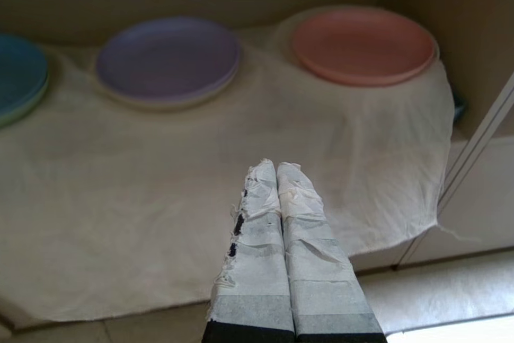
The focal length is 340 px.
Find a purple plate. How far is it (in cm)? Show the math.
Position in the image: (167, 61)
Opposite edges: (97, 59), (238, 59)
Size in pixels = 238 - 97 = 141 px
Actual size ≈ 20.3 cm
Depth = focal length · actual size / size in pixels = 340 · 20.3 / 141 = 49.0 cm
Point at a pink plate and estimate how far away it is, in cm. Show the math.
Position in the image: (363, 46)
Opposite edges: (292, 48), (434, 45)
Size in pixels = √((434 - 292)² + (48 - 45)²) = 142 px
Actual size ≈ 20.7 cm
Depth = focal length · actual size / size in pixels = 340 · 20.7 / 142 = 49.6 cm
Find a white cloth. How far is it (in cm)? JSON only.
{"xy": [66, 205], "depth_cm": 41.3}
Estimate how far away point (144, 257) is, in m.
0.43
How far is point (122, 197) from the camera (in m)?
0.42
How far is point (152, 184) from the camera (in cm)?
42.2
